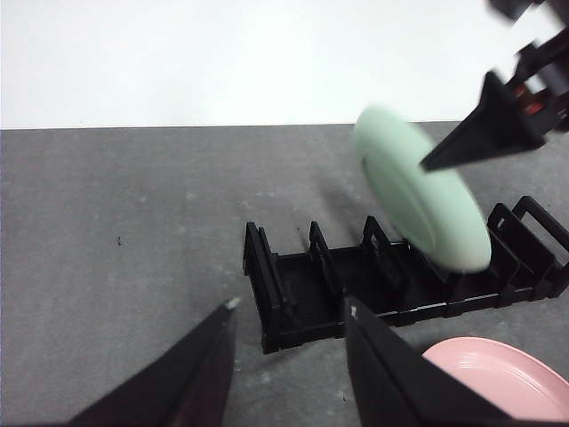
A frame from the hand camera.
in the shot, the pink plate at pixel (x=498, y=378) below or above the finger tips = below
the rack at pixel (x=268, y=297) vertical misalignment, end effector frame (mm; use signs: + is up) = -141
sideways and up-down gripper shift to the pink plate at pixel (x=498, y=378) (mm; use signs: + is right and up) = [219, -243]
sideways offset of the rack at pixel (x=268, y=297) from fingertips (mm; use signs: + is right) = -23
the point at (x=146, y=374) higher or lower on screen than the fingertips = lower
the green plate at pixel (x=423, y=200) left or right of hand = right
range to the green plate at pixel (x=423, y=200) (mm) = 320
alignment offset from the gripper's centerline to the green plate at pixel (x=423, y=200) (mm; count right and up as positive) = [104, -31]
